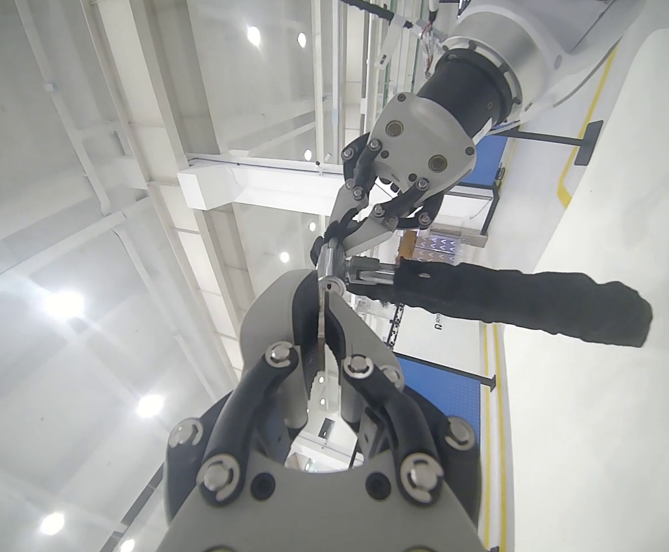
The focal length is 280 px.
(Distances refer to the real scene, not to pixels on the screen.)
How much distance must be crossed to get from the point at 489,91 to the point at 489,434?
3.08m

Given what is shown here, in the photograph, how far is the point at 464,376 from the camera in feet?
9.14

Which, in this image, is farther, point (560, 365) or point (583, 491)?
point (560, 365)

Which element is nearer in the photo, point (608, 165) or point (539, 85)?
point (539, 85)

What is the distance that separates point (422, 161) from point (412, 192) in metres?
0.02

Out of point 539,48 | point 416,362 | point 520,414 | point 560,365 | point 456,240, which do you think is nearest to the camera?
point 539,48

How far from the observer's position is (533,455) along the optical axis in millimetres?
397

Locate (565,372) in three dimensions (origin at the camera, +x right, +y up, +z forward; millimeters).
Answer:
(332, -137, 385)

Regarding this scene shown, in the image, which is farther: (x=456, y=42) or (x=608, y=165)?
(x=608, y=165)

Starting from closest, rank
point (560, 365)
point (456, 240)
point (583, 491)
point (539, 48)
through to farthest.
point (539, 48) < point (583, 491) < point (560, 365) < point (456, 240)

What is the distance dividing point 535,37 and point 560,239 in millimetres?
464

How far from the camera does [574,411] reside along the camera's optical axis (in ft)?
1.11

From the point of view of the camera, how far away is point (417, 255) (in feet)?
13.86

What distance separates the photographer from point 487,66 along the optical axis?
181mm

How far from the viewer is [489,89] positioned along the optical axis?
188 mm

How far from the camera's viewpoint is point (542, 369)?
45.3 cm

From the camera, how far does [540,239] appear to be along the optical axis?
2.44 metres

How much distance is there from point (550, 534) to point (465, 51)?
50.2 cm

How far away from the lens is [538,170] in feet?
9.37

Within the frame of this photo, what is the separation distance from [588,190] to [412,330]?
9.348ft

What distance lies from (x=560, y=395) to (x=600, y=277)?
173 millimetres

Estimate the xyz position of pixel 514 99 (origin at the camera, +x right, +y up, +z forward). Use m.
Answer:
(0.124, 0.122, 0.193)

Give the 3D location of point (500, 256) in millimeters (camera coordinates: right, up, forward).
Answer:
(2046, 236, 3461)
